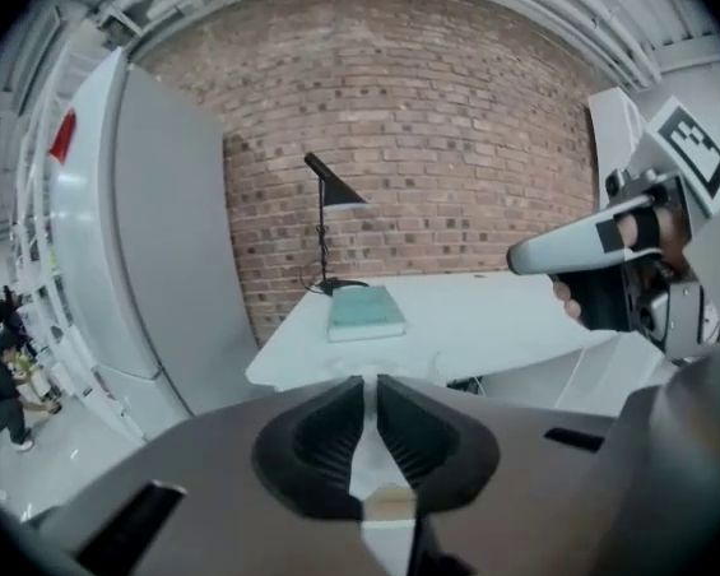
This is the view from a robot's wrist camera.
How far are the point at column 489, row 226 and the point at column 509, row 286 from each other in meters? 0.318
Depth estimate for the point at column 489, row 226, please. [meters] 0.785
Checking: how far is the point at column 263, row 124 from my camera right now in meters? 0.639
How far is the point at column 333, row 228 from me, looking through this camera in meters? 0.796
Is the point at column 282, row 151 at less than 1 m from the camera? Yes
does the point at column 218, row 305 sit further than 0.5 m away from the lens Yes
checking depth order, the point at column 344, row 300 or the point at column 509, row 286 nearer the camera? point at column 344, row 300
